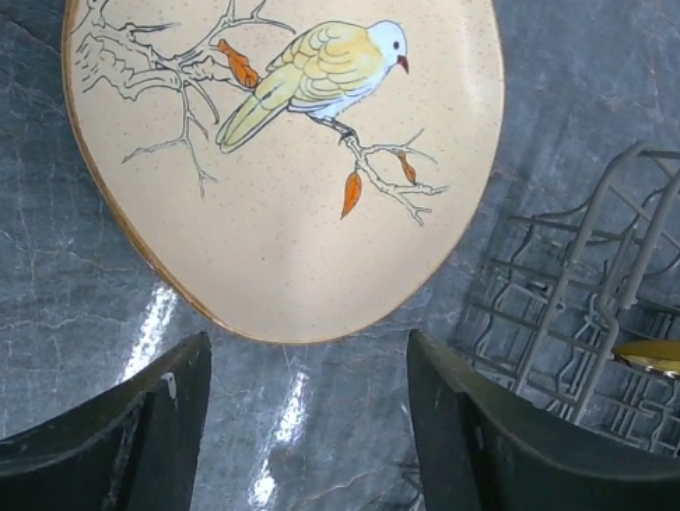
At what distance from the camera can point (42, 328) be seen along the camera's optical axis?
210mm

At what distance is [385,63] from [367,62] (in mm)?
10

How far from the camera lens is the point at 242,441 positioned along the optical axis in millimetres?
276

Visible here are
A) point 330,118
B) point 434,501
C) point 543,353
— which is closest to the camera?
point 434,501

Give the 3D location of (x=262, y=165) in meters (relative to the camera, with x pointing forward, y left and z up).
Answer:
(0.228, 0.032, 0.037)

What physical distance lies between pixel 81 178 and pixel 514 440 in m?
0.189

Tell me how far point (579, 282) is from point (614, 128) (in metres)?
0.116

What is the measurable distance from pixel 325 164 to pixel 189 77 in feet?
0.232

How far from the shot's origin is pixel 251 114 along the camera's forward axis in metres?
0.221

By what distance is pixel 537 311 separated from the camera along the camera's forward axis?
0.400 meters

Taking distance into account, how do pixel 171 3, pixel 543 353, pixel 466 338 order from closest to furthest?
pixel 171 3 → pixel 466 338 → pixel 543 353

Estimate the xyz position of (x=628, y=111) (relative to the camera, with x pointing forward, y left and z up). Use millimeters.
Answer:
(417, -213, 106)

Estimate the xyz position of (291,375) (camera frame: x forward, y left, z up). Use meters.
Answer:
(0.286, 0.026, -0.063)

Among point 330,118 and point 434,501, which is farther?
point 330,118

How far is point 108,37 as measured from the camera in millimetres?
176

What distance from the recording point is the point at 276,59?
22.3 centimetres

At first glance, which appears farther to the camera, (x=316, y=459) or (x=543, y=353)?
(x=543, y=353)

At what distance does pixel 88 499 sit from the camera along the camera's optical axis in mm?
67

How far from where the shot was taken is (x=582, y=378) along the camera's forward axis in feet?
1.489

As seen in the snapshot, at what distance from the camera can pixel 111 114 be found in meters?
0.181

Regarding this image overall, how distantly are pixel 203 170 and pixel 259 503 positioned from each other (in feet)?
0.609

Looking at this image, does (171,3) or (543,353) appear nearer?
(171,3)

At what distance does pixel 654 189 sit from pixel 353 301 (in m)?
0.335
